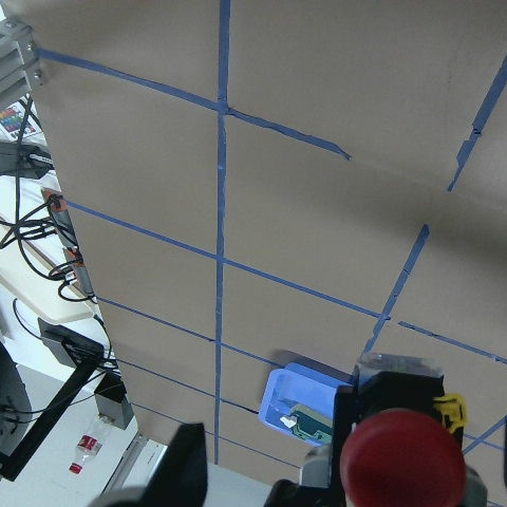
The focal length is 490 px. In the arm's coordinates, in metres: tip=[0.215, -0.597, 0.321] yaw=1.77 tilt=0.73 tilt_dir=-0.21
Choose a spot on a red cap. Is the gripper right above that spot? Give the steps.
Red cap: pixel (401, 459)
Where the gripper would land: (466, 46)
Offset right in the picture ≈ 0.017 m, after correcting for the viewing angle (in raw pixels, the point is left of the landing spot)
Offset up in the picture ≈ 0.002 m
Picture right, in the arm's axes = (cos(yaw), sin(yaw)) = (cos(1.77), sin(1.77)) = (-0.198, 0.980)
Picture up, in the arm's axes = (-sin(yaw), cos(yaw)) = (-0.980, -0.198)
Move = offset right × picture right + offset up × picture up = 0.017 × (-0.198, 0.980) + 0.002 × (-0.980, -0.198) = (-0.005, 0.016) m
Target = tip + move = (0.215, -0.597) + (-0.005, 0.016) = (0.210, -0.581) m
Distance to move = √((-0.005)² + 0.016²) = 0.017 m
Lined up (within 0.02 m)? 0.017 < 0.02, so yes
